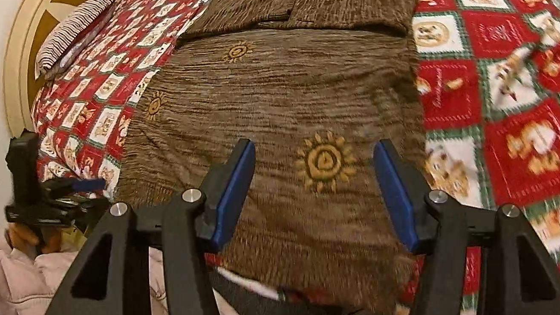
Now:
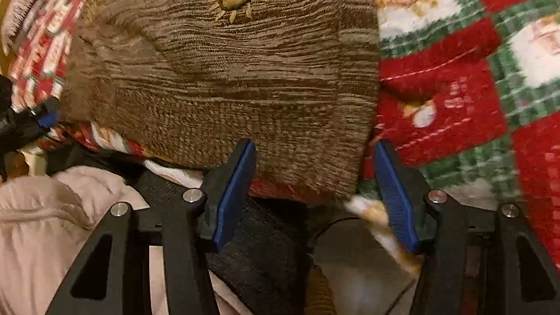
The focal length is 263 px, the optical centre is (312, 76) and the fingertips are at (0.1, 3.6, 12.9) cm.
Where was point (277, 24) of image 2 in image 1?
[355, 201]
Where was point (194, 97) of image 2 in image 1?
[284, 241]
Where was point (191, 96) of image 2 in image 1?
[282, 240]
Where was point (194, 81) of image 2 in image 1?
[286, 231]
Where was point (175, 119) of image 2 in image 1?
[266, 253]
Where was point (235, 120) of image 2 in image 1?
[319, 263]
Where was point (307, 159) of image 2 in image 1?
[369, 291]
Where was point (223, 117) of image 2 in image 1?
[309, 259]
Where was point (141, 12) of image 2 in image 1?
[225, 150]
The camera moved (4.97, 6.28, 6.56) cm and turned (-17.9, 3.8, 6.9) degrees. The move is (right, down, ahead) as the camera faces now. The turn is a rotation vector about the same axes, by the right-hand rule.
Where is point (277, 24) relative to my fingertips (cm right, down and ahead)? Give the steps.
In image 1: (355, 201)
Lens distortion: too large to triangulate
Depth ≈ 14.6 cm
Right of the camera = (x − centre x) × depth / focal length = (277 − 312) × 14.6 / 263 = -1.9 cm
Down from the camera = (y − centre y) × depth / focal length = (24 − 76) × 14.6 / 263 = -2.9 cm
Offset = (right, down, depth) − fingertips = (-1.9, -2.9, 14.6) − (0.1, 3.6, 12.9) = (-2.0, -6.5, 1.7) cm
Between the fingers? no
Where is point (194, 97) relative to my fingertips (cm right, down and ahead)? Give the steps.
In image 1: (284, 241)
Lens distortion: too large to triangulate
Depth ≈ 15.3 cm
Right of the camera ≈ -7.4 cm
Down from the camera ≈ 1.3 cm
Offset = (right, down, depth) − fingertips = (-7.4, 1.3, 15.3) − (0.1, 3.6, 12.9) = (-7.5, -2.3, 2.4) cm
Between the fingers? no
